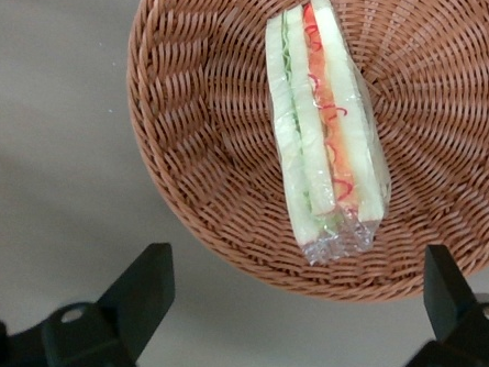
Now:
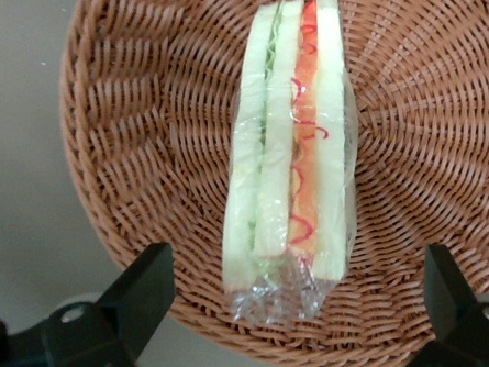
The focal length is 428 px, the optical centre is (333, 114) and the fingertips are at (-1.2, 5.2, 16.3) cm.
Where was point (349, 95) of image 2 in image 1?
[357, 75]
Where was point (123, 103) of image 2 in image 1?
[182, 126]
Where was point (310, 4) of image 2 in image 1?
[307, 8]
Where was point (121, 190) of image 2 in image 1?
[199, 194]
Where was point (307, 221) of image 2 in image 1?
[346, 181]
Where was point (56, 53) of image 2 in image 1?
[121, 101]
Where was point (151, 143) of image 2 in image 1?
[211, 152]
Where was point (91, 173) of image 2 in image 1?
[174, 186]
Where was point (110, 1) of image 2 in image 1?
[152, 50]
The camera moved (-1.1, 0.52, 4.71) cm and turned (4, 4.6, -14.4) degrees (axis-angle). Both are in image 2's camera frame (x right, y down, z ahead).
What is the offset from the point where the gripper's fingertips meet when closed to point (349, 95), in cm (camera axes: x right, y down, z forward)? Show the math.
Same point in image 1: (357, 75)
Lens distortion: small
Without the rotation = (357, 75) rotated by (-4, -4.6, 14.4) degrees = (328, 108)
Shift in x = 328 − 349 = -21 px
Pixels from centre = 328 − 333 = -5 px
Depth = (focal length × move right − pixels from centre × move ahead) / shift = (428 × (-1.1) − (-5) × 4.71) / (-21) = (-470.8 − (-23.55)) / (-21) = -447.25 / (-21) = 21.3 cm
Right of the camera = (x − centre x) × depth / focal length = (349 − 333) × 21.3 / 428 = 0.8 cm
Down from the camera = (y − centre y) × depth / focal length = (95 − 114) × 21.3 / 428 = -0.9 cm
Offset = (right, down, depth) − fingertips = (0.8, -0.9, 21.3) − (-1.2, 5.2, 16.3) = (2.0, -6.1, 5.0) cm
Between the fingers? no
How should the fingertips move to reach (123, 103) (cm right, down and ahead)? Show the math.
Same point in image 1: (182, 126)
Lens distortion: small
Without the rotation = (182, 126) rotated by (-4, -4.6, 14.4) degrees = (140, 113)
Shift in x = 140 − 123 = 17 px
Pixels from centre = 140 − 333 = -193 px
Depth = (focal length × move right − pixels from centre × move ahead) / shift = (428 × (-1.1) − (-193) × 4.71) / 17 = (-470.8 − (-909.03)) / 17 = 438.23 / 17 = 25.8 cm
Right of the camera = (x − centre x) × depth / focal length = (123 − 333) × 25.8 / 428 = -12.7 cm
Down from the camera = (y − centre y) × depth / focal length = (103 − 114) × 25.8 / 428 = -0.7 cm
Offset = (right, down, depth) − fingertips = (-12.7, -0.7, 25.8) − (-1.2, 5.2, 16.3) = (-11.5, -5.9, 9.5) cm
Between the fingers? no
